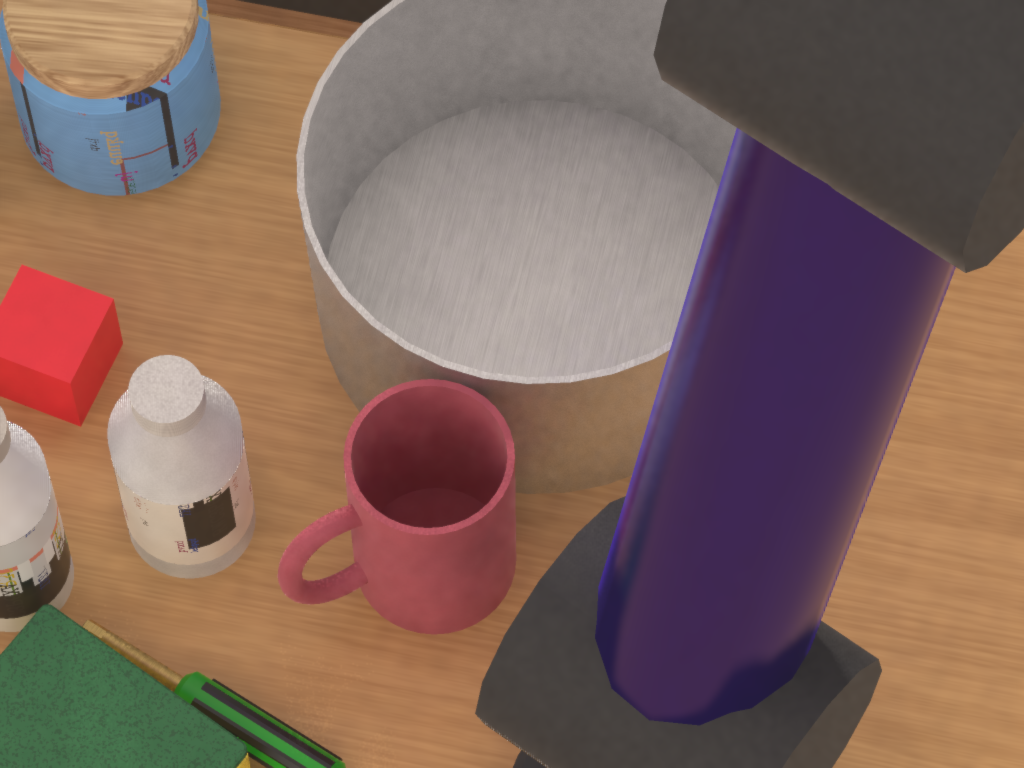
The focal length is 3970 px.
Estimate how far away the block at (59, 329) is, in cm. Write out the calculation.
True size ≈ 5.9 cm
Edges: (30, 407), (76, 285)
Size in the image = √((76 − 30)² + (407 − 285)²) = 130 px
Depth = focal length × true size / size in the image = 3970 × 5.9 / 130 = 180.2 cm
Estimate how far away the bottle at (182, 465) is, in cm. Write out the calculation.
True size ≈ 5.3 cm
Edges: (116, 477), (246, 455)
Size in the image = √((246 − 116)² + (477 − 455)²) = 132 px
Depth = focal length × true size / size in the image = 3970 × 5.3 / 132 = 159.4 cm
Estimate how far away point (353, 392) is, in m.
1.698
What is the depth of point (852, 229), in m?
1.197
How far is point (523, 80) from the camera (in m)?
1.756
